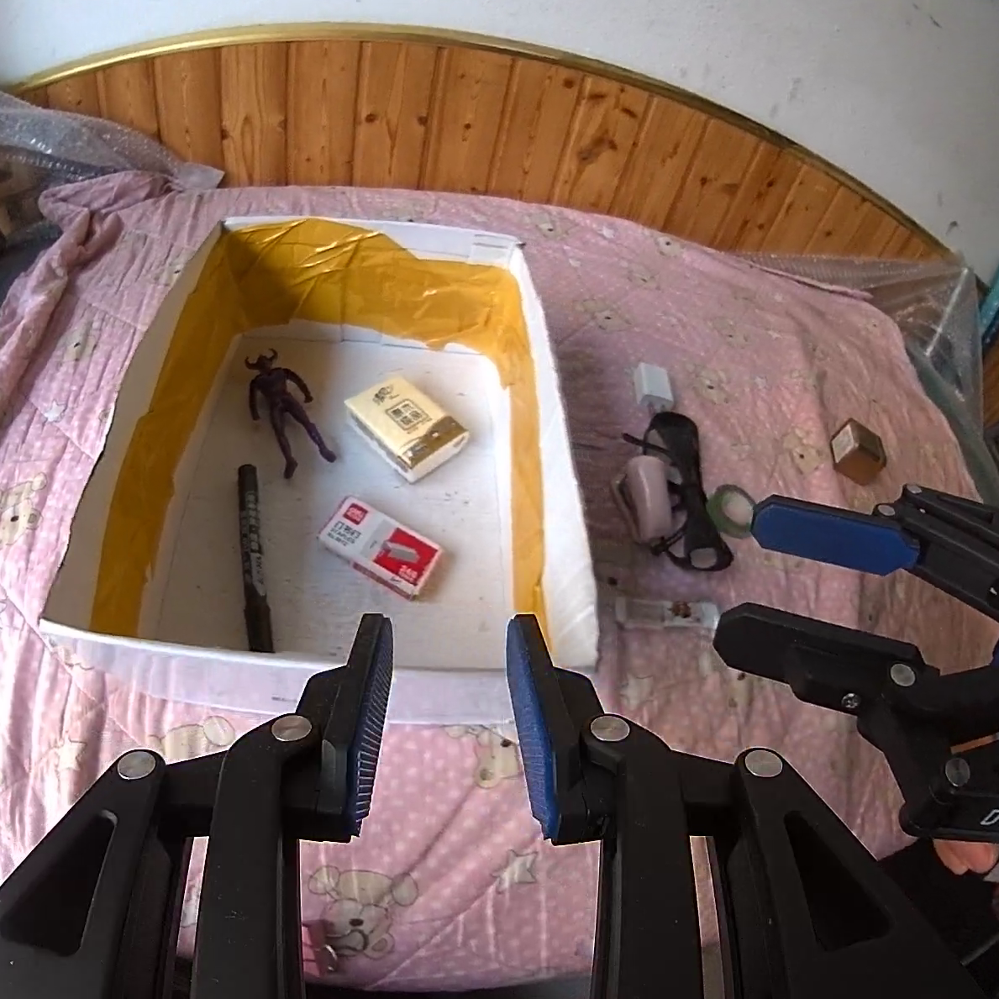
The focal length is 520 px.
### The red-and-white packet at (364, 535) — how wide is it in reality?
3.9 cm.

### How far is the brown cube at (859, 452) from me, looking through this camera?
41.3 cm.

### Give the true size of the red-and-white packet at (364, 535) along its longest axis.
7.1 cm.

### What distance separates the brown cube at (859, 452) from the white box at (200, 585)?
60.4 cm.

